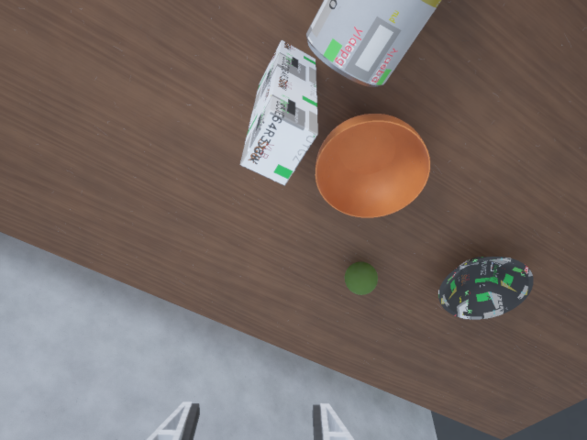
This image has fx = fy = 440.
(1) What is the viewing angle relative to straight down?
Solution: 38 deg
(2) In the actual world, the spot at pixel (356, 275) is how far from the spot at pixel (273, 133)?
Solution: 278 mm
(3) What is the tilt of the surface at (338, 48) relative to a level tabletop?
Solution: 26 deg
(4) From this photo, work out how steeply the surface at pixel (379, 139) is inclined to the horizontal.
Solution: 0 deg
